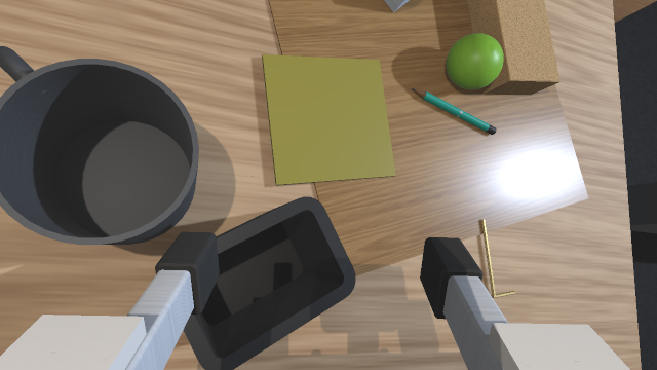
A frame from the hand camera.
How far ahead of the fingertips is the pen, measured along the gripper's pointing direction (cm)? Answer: 28.1
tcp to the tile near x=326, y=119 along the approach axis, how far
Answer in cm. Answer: 23.4
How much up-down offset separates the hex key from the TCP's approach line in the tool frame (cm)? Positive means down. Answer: 14.6
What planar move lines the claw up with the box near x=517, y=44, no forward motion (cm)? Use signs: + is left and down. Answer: (-18.9, -5.2)
